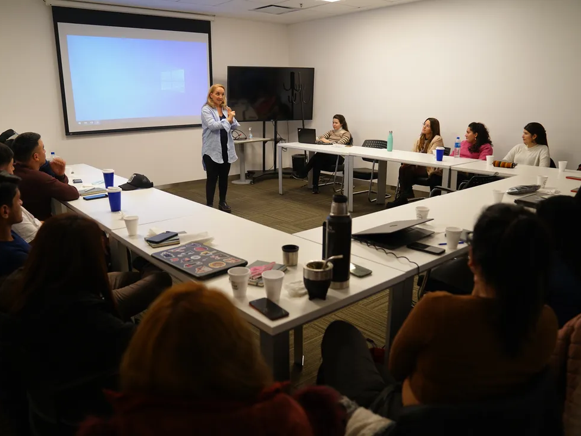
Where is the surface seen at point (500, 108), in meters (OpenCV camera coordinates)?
(2.48, -1.29, 5.46)

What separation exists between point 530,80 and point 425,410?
5212mm

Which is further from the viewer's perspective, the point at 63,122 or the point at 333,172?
the point at 333,172

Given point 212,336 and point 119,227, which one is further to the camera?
point 119,227

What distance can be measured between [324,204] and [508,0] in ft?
10.2

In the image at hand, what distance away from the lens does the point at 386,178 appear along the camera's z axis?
5.94 m

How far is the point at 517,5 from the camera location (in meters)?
5.16

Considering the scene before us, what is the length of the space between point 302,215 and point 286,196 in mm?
1086

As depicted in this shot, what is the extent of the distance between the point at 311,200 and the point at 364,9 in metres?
2.91

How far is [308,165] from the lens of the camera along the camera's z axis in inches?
259

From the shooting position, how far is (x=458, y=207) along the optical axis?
286 cm

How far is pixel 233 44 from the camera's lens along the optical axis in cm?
723

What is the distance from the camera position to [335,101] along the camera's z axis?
7.37 metres

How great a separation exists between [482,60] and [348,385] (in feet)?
17.1

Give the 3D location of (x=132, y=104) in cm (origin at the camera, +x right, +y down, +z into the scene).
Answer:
(-221, -159, 638)

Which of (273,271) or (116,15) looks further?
(116,15)

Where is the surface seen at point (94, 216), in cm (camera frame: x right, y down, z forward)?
(-116, -1, 268)

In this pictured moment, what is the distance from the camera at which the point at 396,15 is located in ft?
20.6

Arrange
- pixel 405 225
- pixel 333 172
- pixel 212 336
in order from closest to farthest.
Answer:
pixel 212 336, pixel 405 225, pixel 333 172

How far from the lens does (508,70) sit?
5334mm

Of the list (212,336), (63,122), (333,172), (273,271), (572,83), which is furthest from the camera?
(333,172)

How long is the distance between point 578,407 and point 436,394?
0.42 m

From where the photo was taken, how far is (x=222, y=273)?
5.96ft
